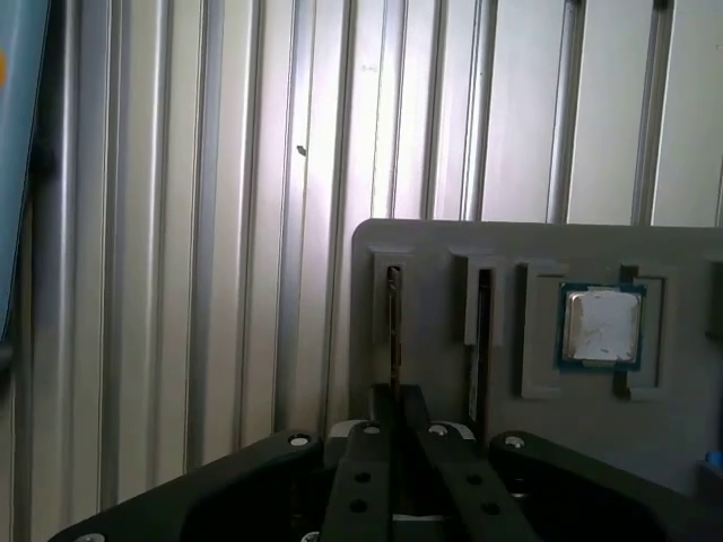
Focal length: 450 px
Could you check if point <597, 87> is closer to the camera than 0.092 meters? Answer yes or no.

No

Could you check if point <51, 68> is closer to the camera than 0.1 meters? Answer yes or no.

No

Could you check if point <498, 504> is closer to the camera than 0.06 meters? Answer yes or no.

No

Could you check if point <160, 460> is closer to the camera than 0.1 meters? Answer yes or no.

No

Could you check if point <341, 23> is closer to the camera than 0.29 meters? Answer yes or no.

Yes

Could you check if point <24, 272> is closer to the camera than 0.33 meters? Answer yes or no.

Yes

